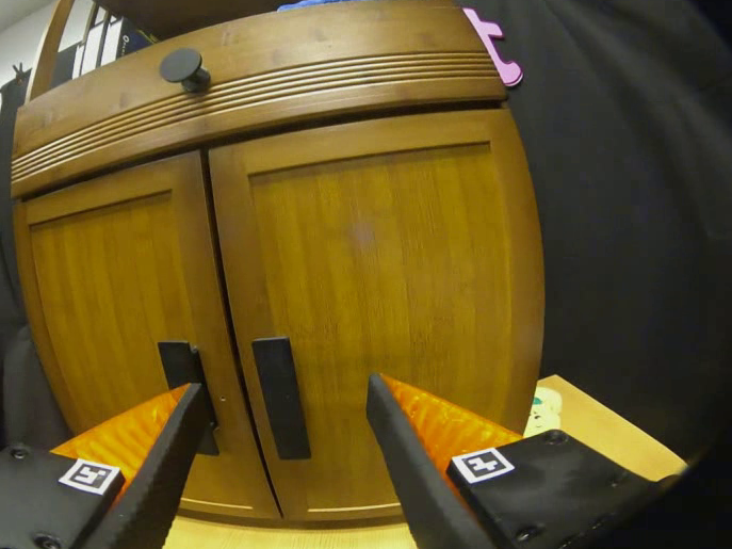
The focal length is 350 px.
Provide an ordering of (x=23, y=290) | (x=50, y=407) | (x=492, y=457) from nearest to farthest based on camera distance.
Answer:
(x=492, y=457) < (x=23, y=290) < (x=50, y=407)

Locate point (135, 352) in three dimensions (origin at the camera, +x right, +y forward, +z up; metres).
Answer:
(-0.222, 0.278, -0.097)

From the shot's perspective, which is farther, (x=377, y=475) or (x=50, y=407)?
(x=50, y=407)

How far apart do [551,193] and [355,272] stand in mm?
735

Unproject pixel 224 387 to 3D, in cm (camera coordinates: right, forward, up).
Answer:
(-12.9, 29.4, -12.8)

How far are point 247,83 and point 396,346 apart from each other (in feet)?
0.984

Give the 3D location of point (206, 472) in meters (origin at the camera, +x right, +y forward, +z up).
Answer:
(-0.171, 0.324, -0.287)

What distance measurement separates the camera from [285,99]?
255mm

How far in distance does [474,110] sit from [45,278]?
0.491 meters

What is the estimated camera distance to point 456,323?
0.294 m

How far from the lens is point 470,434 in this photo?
0.102 meters

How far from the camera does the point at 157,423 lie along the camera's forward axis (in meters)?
0.098

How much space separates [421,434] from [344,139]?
24.9cm

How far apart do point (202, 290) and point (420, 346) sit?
20.0 centimetres

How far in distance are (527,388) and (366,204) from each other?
264 mm

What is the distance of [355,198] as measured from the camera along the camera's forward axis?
273mm

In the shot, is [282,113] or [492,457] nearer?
[492,457]

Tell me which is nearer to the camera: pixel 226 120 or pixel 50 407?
pixel 226 120

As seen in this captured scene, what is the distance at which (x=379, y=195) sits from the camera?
0.899 feet

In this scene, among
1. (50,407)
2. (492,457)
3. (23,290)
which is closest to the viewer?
(492,457)

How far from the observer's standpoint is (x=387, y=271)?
11.15 inches

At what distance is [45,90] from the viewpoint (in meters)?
0.256

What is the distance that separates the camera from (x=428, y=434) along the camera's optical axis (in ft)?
0.349
